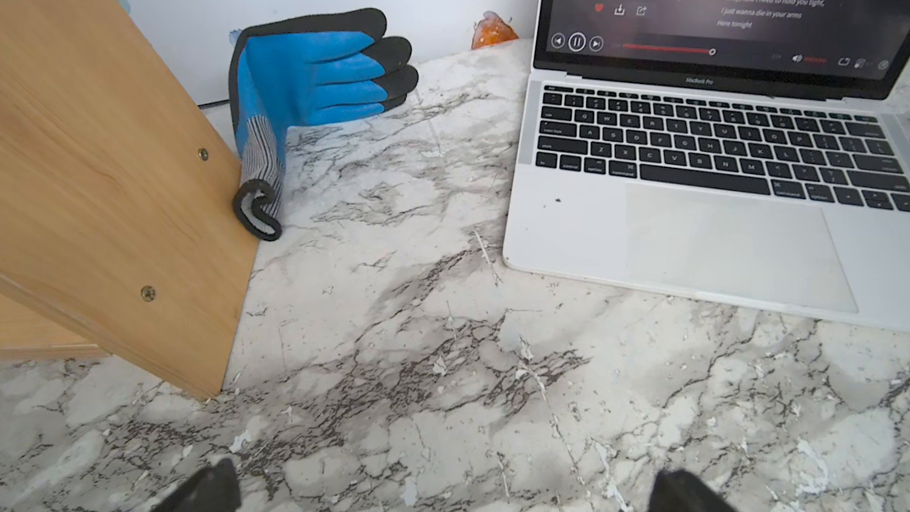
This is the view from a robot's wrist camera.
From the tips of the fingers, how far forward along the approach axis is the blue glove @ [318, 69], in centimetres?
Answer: around 31.9 centimetres
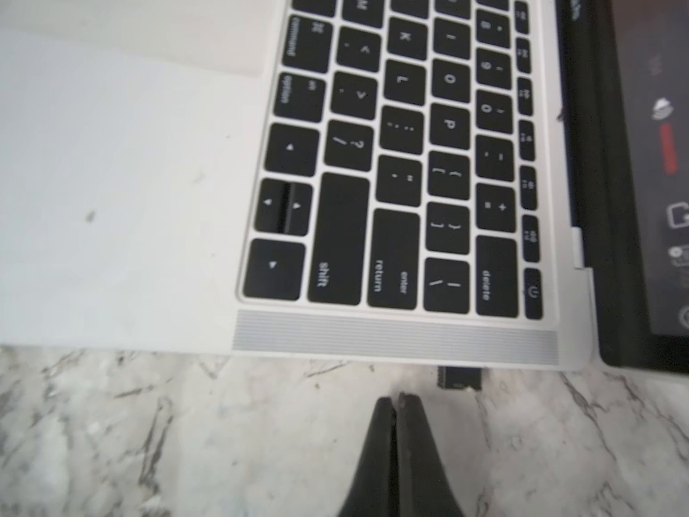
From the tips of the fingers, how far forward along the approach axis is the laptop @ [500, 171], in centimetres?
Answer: around 5.0 centimetres
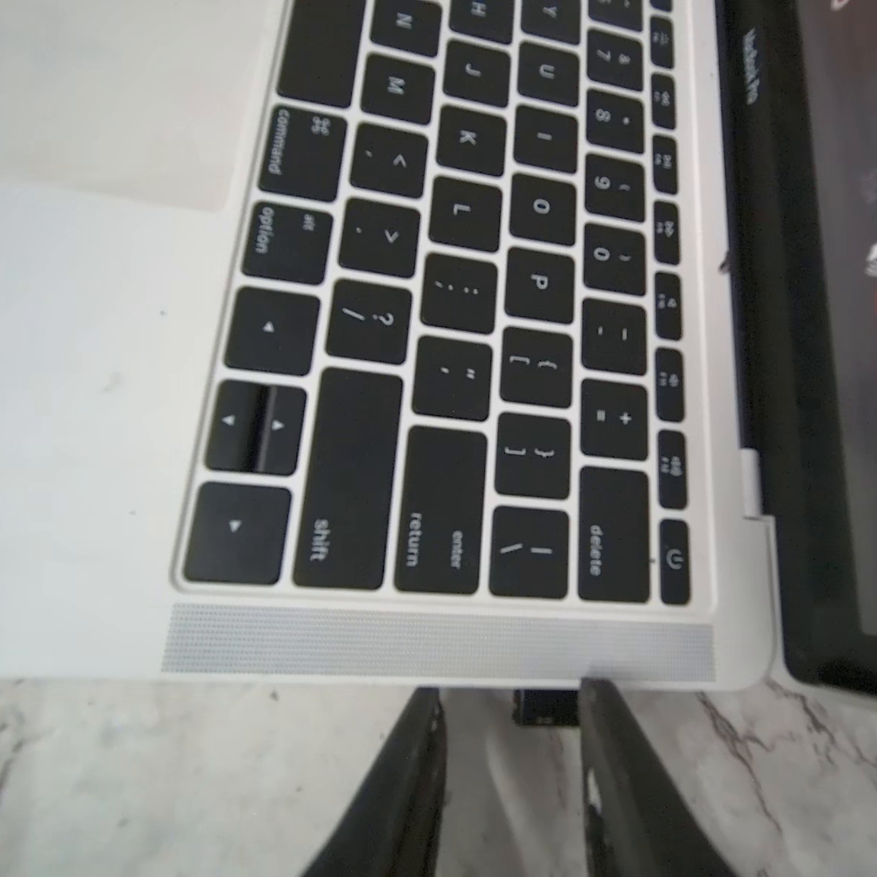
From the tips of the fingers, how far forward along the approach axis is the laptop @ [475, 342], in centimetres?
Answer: around 3.9 centimetres
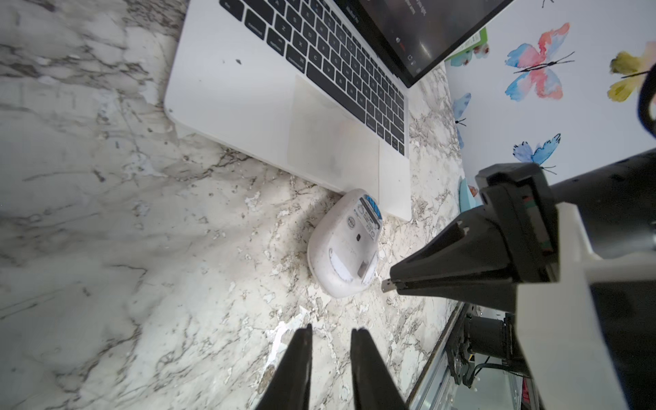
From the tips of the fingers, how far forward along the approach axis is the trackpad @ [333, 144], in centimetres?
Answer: around 17.9 centimetres
